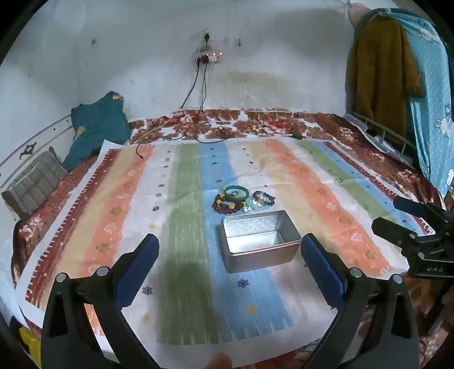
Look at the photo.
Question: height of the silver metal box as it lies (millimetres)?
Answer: It's 65 mm tall.

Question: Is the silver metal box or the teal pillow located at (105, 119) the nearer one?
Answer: The silver metal box is closer to the camera.

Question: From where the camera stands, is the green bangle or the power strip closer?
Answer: It looks like the green bangle is nearer.

